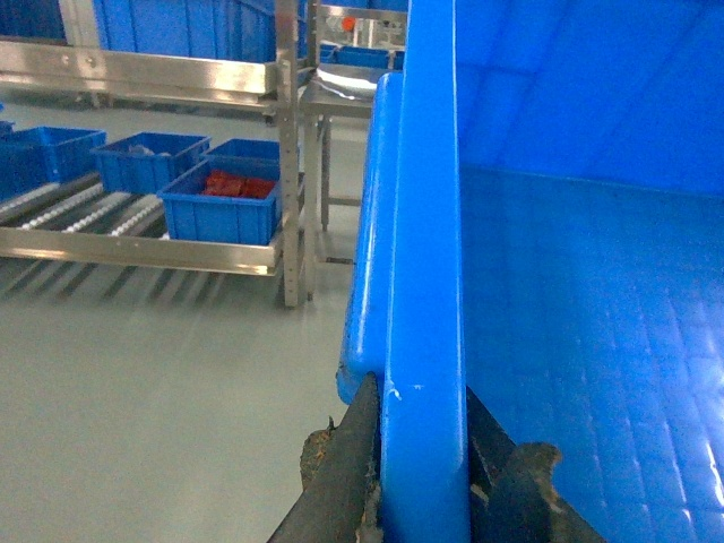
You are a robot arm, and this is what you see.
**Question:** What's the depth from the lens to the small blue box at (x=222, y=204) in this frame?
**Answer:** 54.0 in

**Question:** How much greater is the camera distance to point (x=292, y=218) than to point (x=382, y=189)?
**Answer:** 54.4 in

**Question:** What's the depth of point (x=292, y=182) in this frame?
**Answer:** 56.3 in

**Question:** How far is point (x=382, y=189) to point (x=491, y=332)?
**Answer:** 6.8 in

